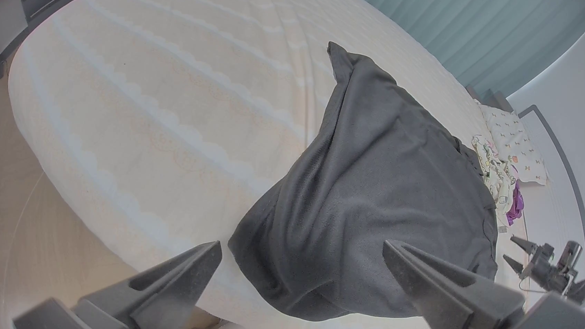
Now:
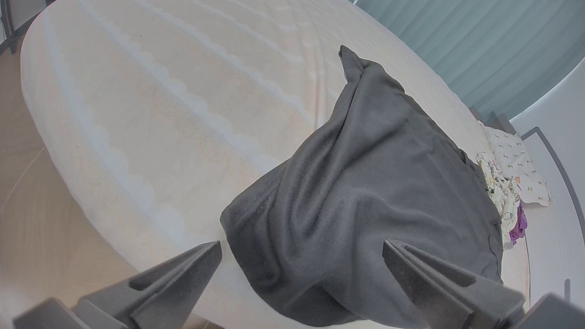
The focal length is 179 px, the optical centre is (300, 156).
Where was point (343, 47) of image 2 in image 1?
[331, 44]
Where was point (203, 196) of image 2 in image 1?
[210, 224]
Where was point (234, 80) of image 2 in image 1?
[223, 103]
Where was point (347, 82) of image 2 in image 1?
[337, 84]
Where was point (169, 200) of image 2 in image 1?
[181, 232]
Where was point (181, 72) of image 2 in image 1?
[171, 102]
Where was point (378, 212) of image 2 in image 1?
[368, 218]
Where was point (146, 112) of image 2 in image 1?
[145, 151]
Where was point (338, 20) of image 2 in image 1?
[325, 10]
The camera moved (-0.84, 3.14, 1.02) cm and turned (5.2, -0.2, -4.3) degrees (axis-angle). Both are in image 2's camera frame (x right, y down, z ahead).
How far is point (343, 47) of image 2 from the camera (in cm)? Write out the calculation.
In image 1: (331, 44)
Lens distortion: too large to triangulate
Depth ≈ 30.7 cm
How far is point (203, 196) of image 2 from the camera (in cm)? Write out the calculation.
In image 1: (210, 224)
Lens distortion: too large to triangulate
Depth ≈ 10.8 cm
